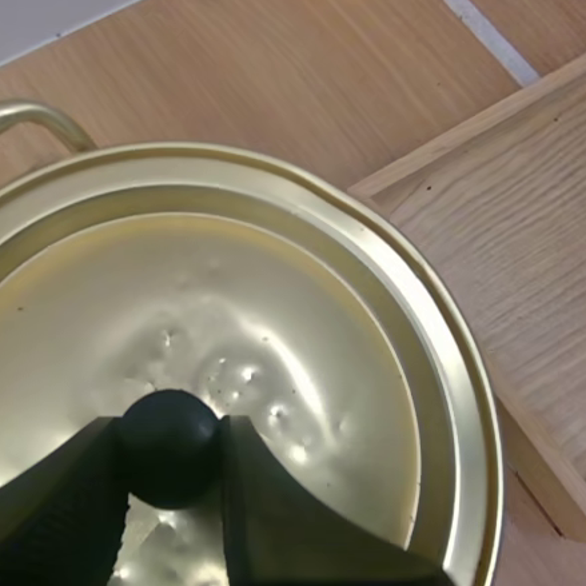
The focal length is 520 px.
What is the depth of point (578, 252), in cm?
22.5
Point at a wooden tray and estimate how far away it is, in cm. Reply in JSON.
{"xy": [522, 202], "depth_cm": 23.0}
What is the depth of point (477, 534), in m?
0.131
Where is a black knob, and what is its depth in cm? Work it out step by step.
Position in the image: (170, 429)
Opposite edges: (166, 390), (171, 507)
Size in pixels = √((171 - 166)² + (507 - 390)²) = 117 px
Real size ≈ 2.7 cm
Depth = focal length × real size / size in pixels = 520 × 2.7 / 117 = 12.0 cm
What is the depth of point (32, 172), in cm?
14.4
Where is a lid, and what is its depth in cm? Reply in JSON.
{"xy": [128, 271], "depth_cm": 14.5}
